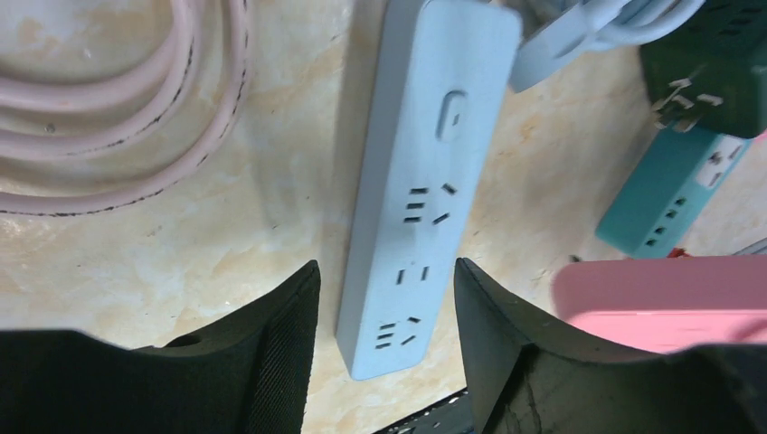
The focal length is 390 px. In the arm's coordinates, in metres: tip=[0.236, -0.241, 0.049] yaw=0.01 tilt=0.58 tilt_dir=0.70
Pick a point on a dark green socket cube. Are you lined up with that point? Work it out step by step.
Dark green socket cube: pixel (704, 63)
Going straight down, the gripper lands at: (376, 251)
Offset right in the image ≈ 0.166 m
Offset up in the image ≈ 0.064 m
Image right, in the arm's axes = (cos(yaw), sin(yaw)) = (cos(0.01), sin(0.01)) = (1.000, 0.010)
Image up, in the arm's axes = (-sin(yaw), cos(yaw)) = (-0.010, 1.000)
Move = offset right × image right + offset up × image up = 0.166 × (1.000, 0.010) + 0.064 × (-0.010, 1.000) = (0.165, 0.066) m
Goal = tip + move = (0.236, -0.241) + (0.165, 0.066) = (0.401, -0.175) m
Distance to move = √(0.165² + 0.066²) = 0.178 m
Lined up (within 0.02 m)? 0.178 ≥ 0.02, so no
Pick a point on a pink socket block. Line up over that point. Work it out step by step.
Pink socket block: pixel (658, 305)
Going straight down, the gripper lands at: (376, 251)
Offset right in the image ≈ 0.089 m
Offset up in the image ≈ -0.013 m
Image right, in the arm's axes = (cos(yaw), sin(yaw)) = (cos(0.01), sin(0.01)) = (1.000, 0.010)
Image up, in the arm's axes = (-sin(yaw), cos(yaw)) = (-0.010, 1.000)
Move = offset right × image right + offset up × image up = 0.089 × (1.000, 0.010) + (-0.013) × (-0.010, 1.000) = (0.089, -0.012) m
Goal = tip + move = (0.236, -0.241) + (0.089, -0.012) = (0.325, -0.253) m
Distance to move = √(0.089² + (-0.012)²) = 0.090 m
Lined up already (within 0.02 m)? 0.090 ≥ 0.02, so no
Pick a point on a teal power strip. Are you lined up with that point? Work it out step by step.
Teal power strip: pixel (691, 158)
Going straight down, the gripper lands at: (376, 251)
Offset right in the image ≈ 0.211 m
Offset up in the image ≈ 0.006 m
Image right, in the arm's axes = (cos(yaw), sin(yaw)) = (cos(0.01), sin(0.01)) = (1.000, 0.010)
Image up, in the arm's axes = (-sin(yaw), cos(yaw)) = (-0.010, 1.000)
Move = offset right × image right + offset up × image up = 0.211 × (1.000, 0.010) + 0.006 × (-0.010, 1.000) = (0.211, 0.008) m
Goal = tip + move = (0.236, -0.241) + (0.211, 0.008) = (0.447, -0.233) m
Distance to move = √(0.211² + 0.008²) = 0.211 m
Lined up (within 0.02 m)? 0.211 ≥ 0.02, so no
